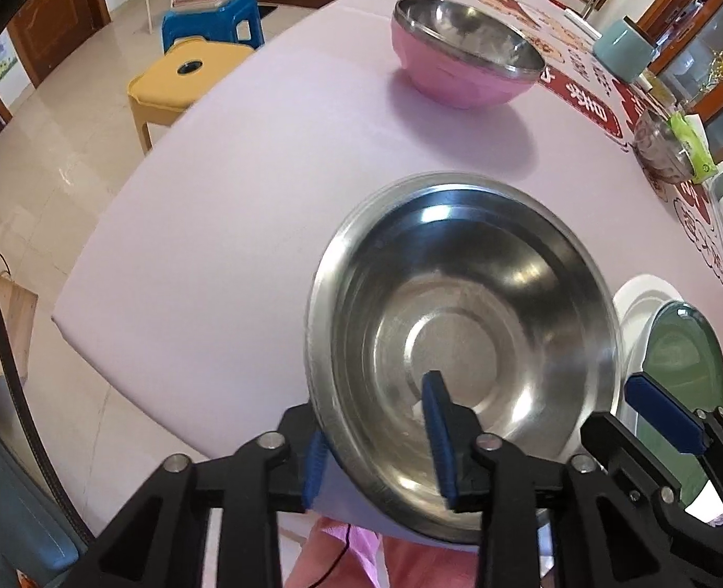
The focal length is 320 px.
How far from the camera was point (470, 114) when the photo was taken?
0.222 m

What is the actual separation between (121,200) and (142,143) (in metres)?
0.826

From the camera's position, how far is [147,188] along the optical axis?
6.39 inches

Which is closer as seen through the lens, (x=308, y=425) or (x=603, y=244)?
(x=308, y=425)

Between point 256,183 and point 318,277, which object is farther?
point 256,183

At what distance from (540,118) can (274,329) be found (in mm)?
299

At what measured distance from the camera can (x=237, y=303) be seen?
15.2cm

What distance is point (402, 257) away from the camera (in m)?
0.146

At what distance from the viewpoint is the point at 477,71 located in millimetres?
158

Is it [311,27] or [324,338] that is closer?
[324,338]

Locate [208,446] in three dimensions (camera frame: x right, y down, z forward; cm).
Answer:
(-7.5, 7.2, 12.9)

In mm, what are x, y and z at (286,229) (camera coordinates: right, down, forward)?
(-40, -34, 167)

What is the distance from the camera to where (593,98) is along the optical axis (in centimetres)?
29.8

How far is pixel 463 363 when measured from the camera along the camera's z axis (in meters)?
0.152

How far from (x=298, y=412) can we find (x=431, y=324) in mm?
84

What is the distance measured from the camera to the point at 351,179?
183mm

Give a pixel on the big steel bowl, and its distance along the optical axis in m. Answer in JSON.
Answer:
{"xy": [461, 359], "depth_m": 0.153}

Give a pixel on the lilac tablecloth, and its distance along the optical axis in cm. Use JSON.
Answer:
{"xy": [252, 207], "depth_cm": 16.8}

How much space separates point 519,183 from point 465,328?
0.416 feet
